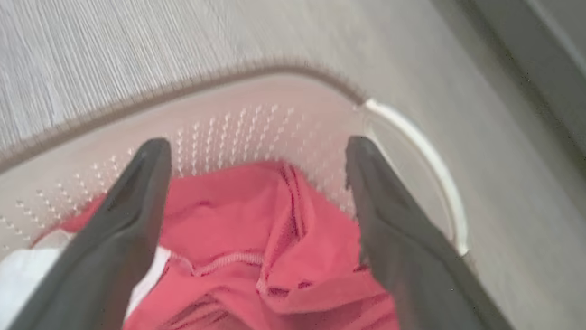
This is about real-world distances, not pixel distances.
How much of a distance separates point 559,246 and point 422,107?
0.693 feet

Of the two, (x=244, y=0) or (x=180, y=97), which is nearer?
(x=180, y=97)

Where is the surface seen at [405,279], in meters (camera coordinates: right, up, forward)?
(0.019, -0.019, 0.079)

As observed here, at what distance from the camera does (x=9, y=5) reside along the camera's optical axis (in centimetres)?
42.5

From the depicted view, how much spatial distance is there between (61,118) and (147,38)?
0.122 meters

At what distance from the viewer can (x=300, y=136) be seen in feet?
1.236

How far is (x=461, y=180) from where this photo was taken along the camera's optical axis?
503mm

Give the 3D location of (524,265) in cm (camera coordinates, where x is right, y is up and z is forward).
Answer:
(24.2, -10.4, 49.2)

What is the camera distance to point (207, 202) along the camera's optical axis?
383mm

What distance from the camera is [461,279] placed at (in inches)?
2.93

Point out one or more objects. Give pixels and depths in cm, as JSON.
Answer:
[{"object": "clothing", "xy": [256, 265], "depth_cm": 36.4}, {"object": "basket", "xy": [106, 120], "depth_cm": 26.7}]

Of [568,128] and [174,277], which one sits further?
[568,128]

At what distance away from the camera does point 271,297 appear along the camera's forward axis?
1.052ft

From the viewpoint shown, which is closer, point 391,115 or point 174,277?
point 391,115

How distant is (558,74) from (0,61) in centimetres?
57.9

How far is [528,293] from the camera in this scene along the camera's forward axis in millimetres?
484

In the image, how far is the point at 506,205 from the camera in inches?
20.02

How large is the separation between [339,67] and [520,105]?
0.240 metres
